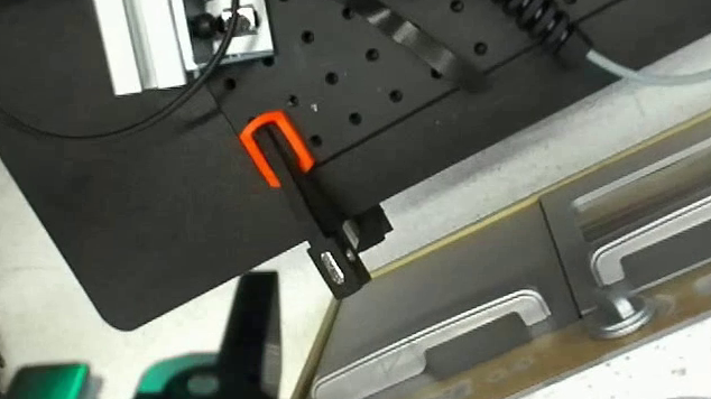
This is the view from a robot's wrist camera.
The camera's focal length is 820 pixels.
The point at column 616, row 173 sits 96.5 cm from the camera.
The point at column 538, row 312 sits 72.9 cm from the camera.
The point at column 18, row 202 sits 135.1 cm from the camera.
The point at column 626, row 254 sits 71.2 cm from the camera.
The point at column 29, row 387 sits 11.0 cm from the camera.
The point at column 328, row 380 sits 81.7 cm from the camera.
